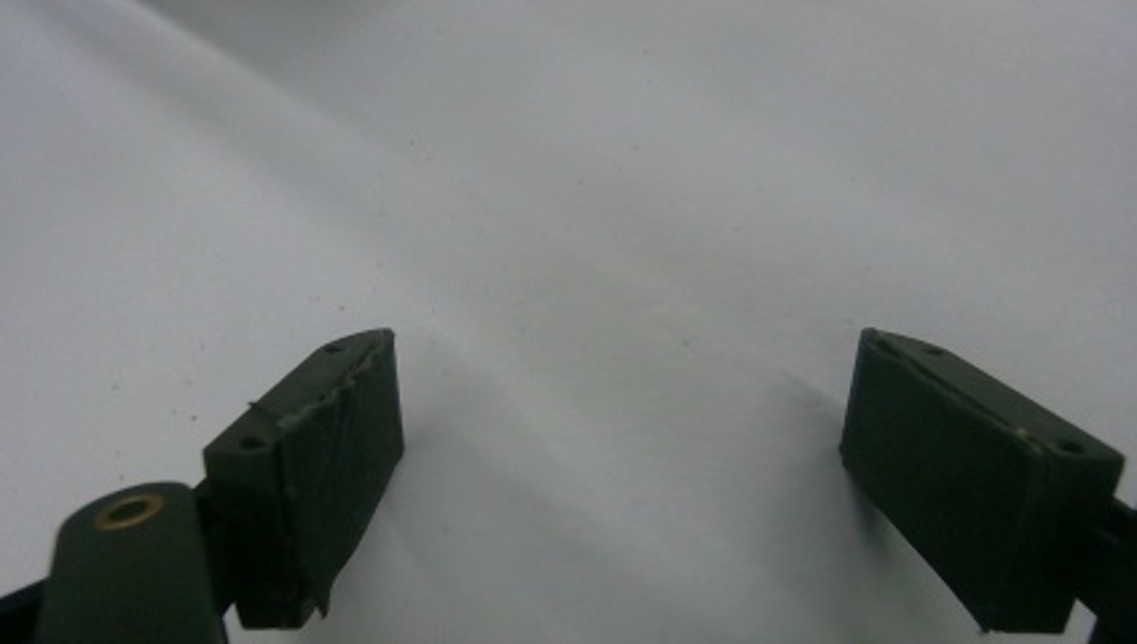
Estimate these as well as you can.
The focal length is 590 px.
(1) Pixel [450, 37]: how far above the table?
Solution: Relative to the table, the height of pixel [450, 37] is 0.0 centimeters.
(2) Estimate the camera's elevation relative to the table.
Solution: The lens's height over the table is 10.4 centimeters.
